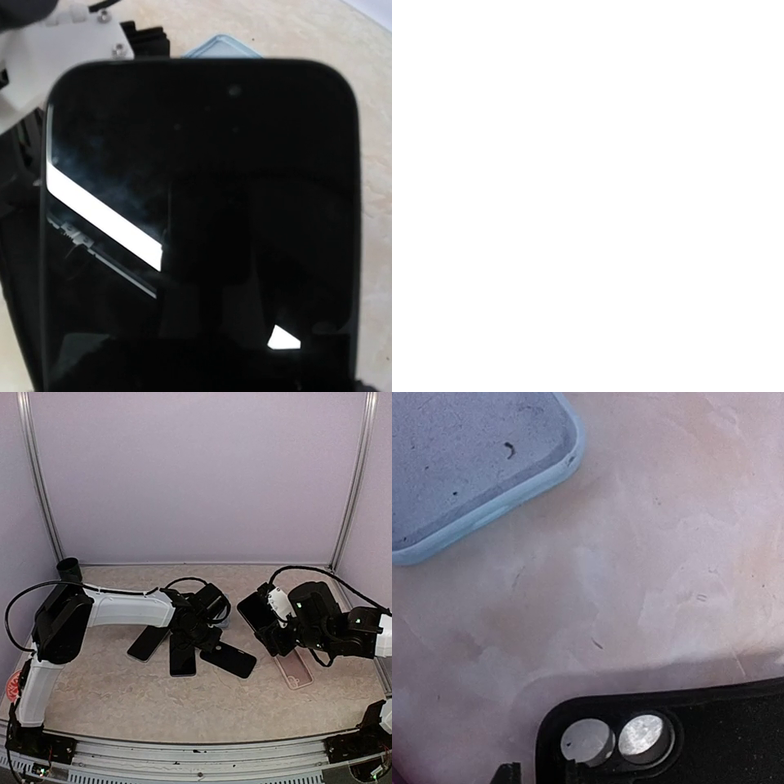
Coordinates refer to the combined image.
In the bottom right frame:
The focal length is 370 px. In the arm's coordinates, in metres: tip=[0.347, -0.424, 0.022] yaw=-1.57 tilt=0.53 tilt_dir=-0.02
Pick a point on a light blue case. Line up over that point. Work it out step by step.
Light blue case: at (439, 447)
Going straight down, the gripper lands at: (542, 765)
Offset right in the picture ≈ -0.030 m
Offset up in the picture ≈ 0.100 m
Picture right, in the arm's axes = (cos(yaw), sin(yaw)) = (cos(-1.57), sin(-1.57)) = (0.001, -1.000)
Picture up, in the arm's axes = (-sin(yaw), cos(yaw)) = (1.000, 0.001)
Move = offset right · picture right + offset up · picture up = -0.030 · (0.001, -1.000) + 0.100 · (1.000, 0.001) = (0.100, 0.030) m
Goal = tip + move = (0.347, -0.424) + (0.100, 0.030) = (0.447, -0.394) m
Distance to move = √(0.100² + 0.030²) = 0.104 m
Lined up already (within 0.02 m)? 0.104 ≥ 0.02, so no
